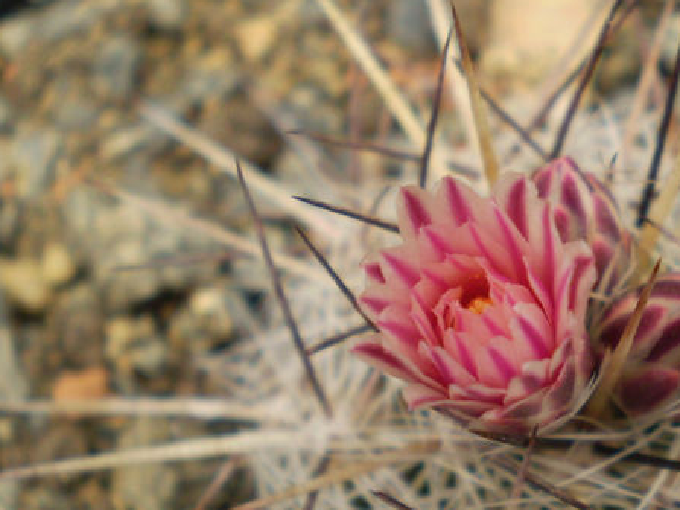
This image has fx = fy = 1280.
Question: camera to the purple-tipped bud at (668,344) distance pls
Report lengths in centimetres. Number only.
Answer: 10.5

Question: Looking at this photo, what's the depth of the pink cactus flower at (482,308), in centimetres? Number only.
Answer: 9.9

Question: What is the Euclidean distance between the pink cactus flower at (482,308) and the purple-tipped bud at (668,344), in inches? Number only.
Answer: 0.6

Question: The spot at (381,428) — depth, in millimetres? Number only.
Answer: 123

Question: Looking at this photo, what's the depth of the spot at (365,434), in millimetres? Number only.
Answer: 124

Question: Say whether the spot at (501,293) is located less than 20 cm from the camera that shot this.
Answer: yes

